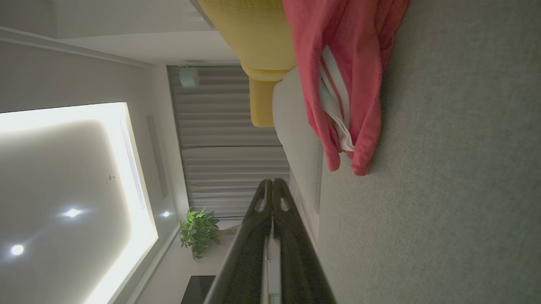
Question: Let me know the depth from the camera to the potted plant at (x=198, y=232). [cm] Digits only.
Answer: 359.8

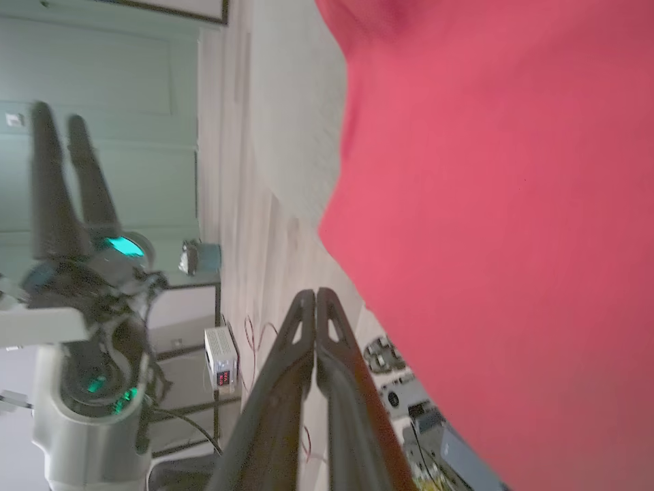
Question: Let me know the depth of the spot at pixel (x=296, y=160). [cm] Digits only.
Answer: 28.9

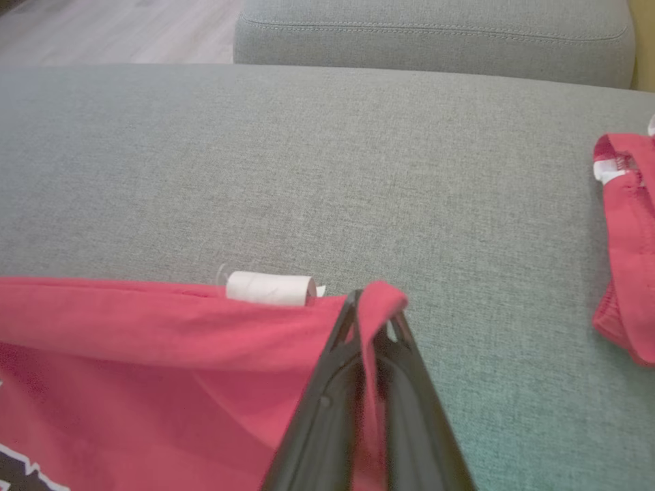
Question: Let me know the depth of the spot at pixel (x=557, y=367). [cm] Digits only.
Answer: 13.3

